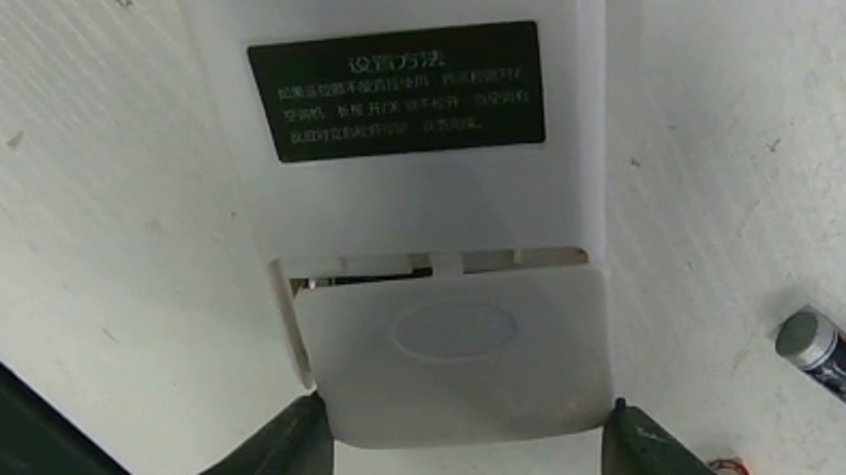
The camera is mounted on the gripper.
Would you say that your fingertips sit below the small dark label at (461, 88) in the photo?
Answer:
Yes.
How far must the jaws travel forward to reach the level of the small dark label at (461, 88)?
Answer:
0.4 in from the fingertips.
